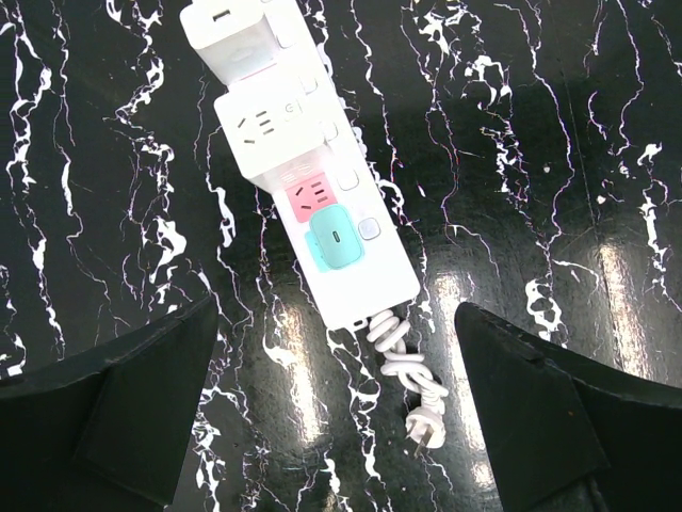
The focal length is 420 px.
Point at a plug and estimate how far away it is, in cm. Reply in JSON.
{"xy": [230, 34], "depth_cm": 27.6}
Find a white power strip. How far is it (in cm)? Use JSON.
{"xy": [282, 117], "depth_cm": 26.4}
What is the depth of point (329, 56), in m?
0.36
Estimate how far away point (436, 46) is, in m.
0.35
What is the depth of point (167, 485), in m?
0.11
